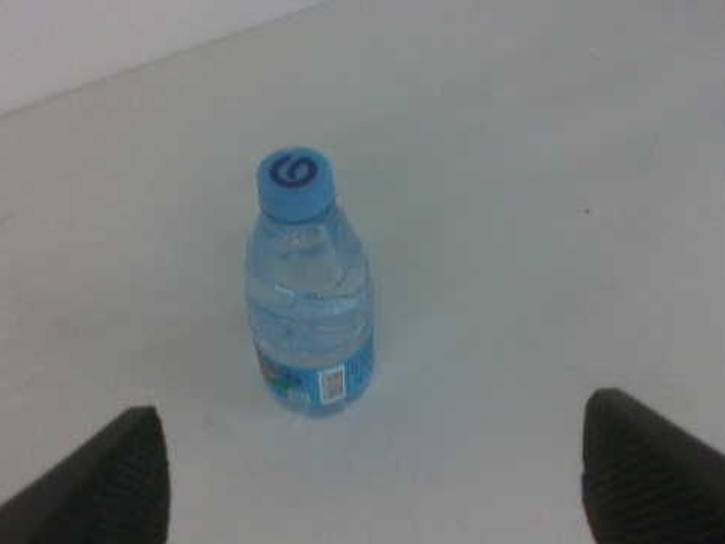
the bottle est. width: 5.9 cm
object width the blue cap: 3.0 cm
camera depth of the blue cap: 27.9 cm
